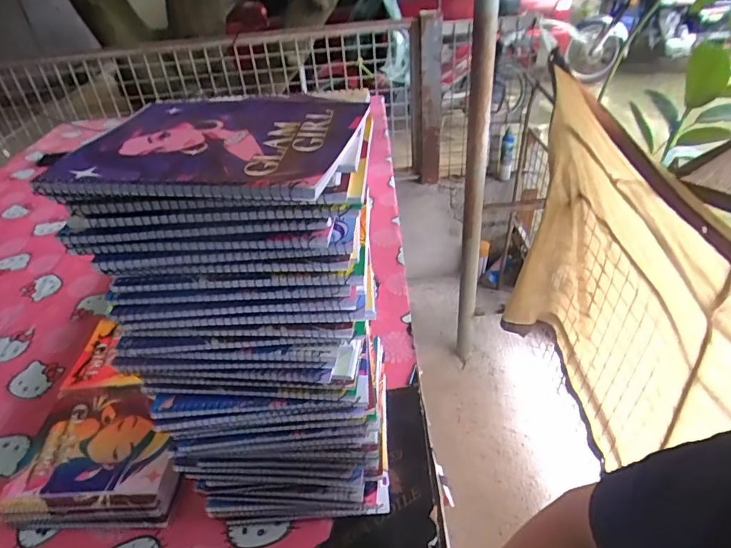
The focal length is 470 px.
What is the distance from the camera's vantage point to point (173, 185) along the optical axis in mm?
284

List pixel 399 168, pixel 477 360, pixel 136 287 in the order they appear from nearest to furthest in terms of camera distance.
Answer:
1. pixel 136 287
2. pixel 477 360
3. pixel 399 168

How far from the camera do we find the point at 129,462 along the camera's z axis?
0.60 metres

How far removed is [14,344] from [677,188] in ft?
4.58

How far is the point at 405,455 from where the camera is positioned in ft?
2.10

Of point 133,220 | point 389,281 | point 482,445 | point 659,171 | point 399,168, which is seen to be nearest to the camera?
point 133,220

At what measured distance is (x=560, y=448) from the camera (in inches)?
61.81

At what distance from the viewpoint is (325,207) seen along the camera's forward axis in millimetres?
318

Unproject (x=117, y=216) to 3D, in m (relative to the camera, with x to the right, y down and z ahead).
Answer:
(-0.173, -0.040, 0.329)

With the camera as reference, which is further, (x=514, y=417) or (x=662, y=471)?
(x=514, y=417)

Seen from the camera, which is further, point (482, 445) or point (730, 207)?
point (482, 445)

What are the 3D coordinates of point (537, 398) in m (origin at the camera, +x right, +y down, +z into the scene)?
(0.640, 0.464, 1.760)

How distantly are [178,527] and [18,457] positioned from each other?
0.29 metres

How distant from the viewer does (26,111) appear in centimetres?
193.9

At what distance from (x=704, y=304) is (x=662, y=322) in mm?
251

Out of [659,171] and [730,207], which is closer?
[730,207]

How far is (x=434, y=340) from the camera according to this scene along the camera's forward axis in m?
2.12

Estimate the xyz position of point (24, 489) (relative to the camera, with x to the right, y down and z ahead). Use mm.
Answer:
(-425, 268, 589)

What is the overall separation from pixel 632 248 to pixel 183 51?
166.4cm

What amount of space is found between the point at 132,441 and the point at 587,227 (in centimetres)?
147.1

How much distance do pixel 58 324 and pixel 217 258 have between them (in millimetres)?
761

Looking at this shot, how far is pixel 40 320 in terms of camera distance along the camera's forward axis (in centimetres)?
92.9

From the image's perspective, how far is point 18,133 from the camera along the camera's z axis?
6.589 ft
